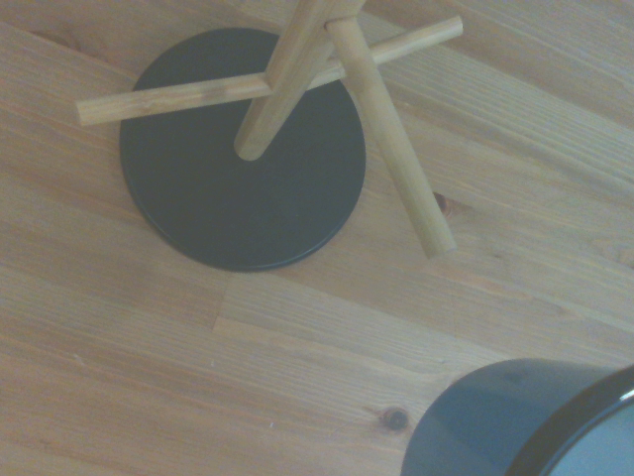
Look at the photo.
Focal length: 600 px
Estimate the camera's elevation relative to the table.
Approximately 385 mm
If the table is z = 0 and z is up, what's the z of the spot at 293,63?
Approximately 171 mm
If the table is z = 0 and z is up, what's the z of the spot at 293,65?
Approximately 170 mm
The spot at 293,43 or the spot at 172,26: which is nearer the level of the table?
The spot at 172,26
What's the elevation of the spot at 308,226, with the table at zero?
Approximately 15 mm
